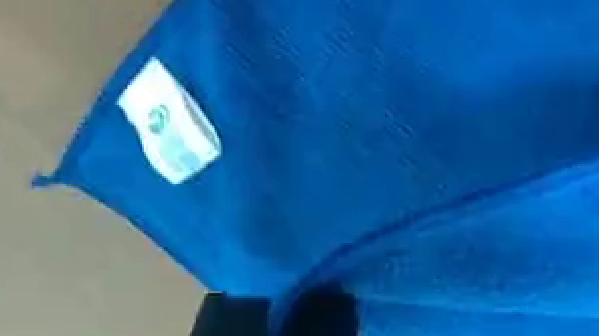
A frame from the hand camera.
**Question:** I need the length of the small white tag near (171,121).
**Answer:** 35 millimetres

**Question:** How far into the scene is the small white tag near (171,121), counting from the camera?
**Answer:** 238 millimetres

